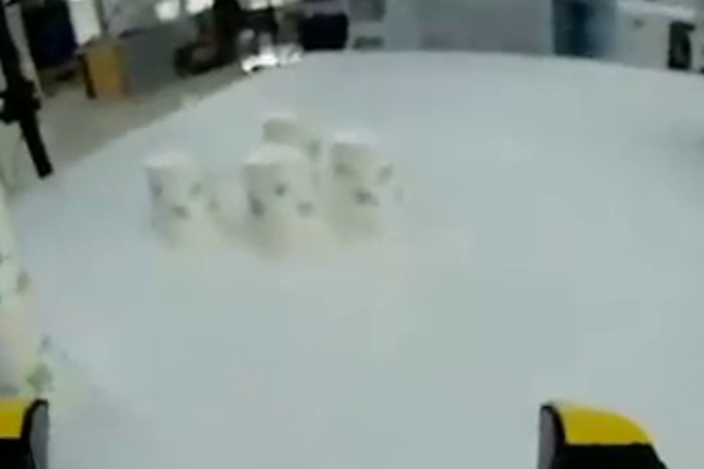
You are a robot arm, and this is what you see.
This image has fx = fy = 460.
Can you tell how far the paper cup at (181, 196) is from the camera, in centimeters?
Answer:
~39.8 cm
